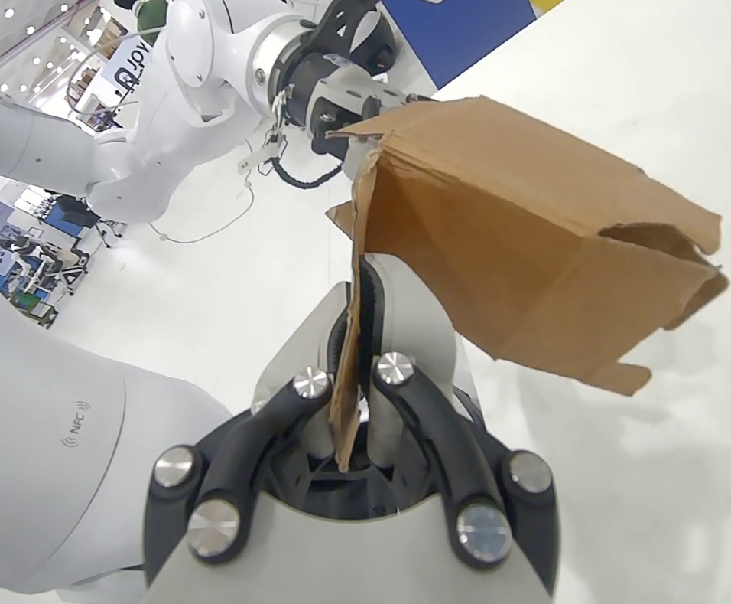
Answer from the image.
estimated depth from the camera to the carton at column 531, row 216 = 11.3 centimeters
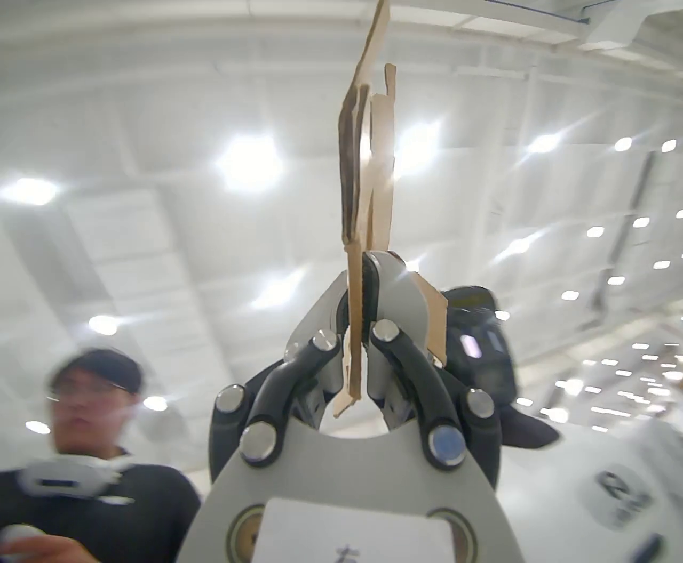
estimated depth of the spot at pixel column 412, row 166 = 467.1 centimeters
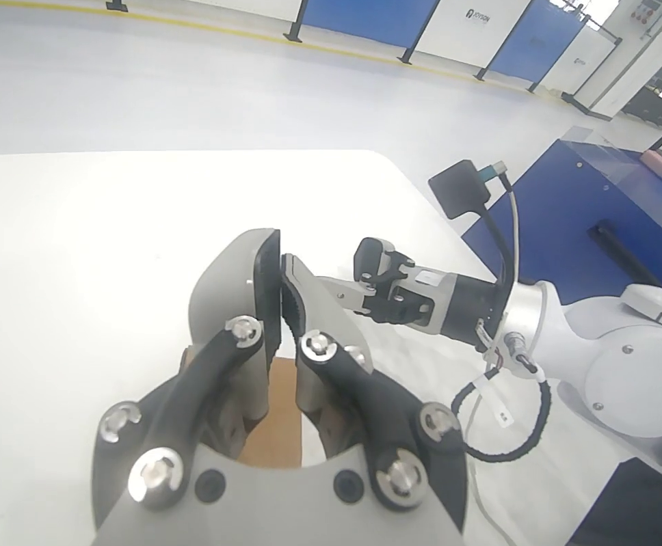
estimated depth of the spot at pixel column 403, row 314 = 27.5 centimeters
